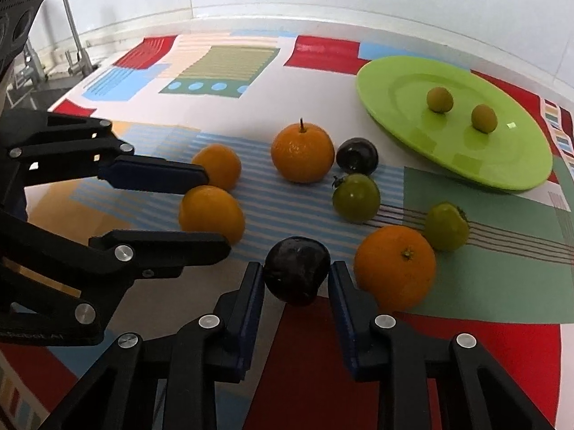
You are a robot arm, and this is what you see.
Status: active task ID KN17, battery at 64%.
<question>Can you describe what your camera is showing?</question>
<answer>Two black grippers are over a colourful patterned surface with orange, green and dark round fruits, and a green plate holding two small brownish-green ones sits behind them.</answer>
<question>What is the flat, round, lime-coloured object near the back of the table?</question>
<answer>It is a plate.</answer>
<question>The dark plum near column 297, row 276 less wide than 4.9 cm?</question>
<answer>yes</answer>
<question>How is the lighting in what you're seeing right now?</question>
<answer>The scene is brightly lit, with the background looking quite pale.</answer>
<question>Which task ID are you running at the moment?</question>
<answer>The active task ID is KN17.</answer>
